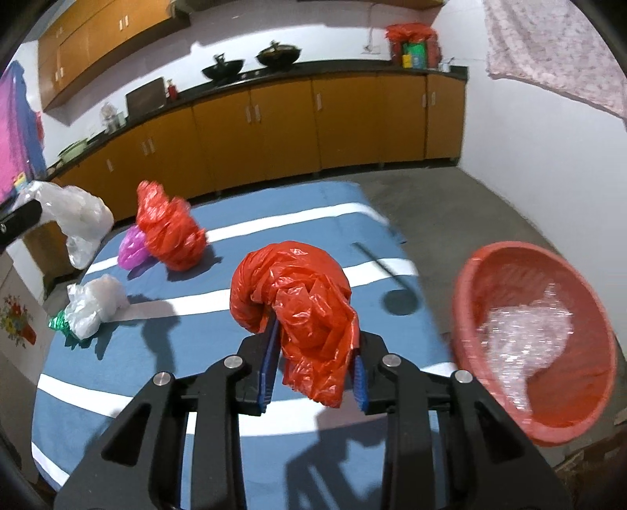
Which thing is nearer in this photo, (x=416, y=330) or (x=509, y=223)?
(x=416, y=330)

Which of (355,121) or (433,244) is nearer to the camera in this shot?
(433,244)

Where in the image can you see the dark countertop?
(352,66)

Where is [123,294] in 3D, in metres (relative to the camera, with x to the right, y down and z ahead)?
(-0.253, 0.051, 0.245)

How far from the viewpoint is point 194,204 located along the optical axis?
1602 millimetres

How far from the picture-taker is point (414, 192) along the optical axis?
4.496 ft

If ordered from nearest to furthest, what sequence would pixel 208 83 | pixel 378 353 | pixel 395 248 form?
pixel 378 353
pixel 395 248
pixel 208 83

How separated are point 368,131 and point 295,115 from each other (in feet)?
1.606

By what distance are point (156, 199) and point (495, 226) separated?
143.5 cm

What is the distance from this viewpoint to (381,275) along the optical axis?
24.4 centimetres

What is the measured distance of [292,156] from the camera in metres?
1.479

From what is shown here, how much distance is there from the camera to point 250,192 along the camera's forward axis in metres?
1.633

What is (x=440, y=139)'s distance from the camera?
1.477 meters

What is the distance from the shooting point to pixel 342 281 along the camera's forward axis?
107 mm

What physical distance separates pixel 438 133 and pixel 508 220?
0.816 metres

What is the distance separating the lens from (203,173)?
4.754ft

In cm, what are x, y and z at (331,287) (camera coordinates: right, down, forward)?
(0.7, 1.3, 9.9)

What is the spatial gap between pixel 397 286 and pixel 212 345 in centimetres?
19.0
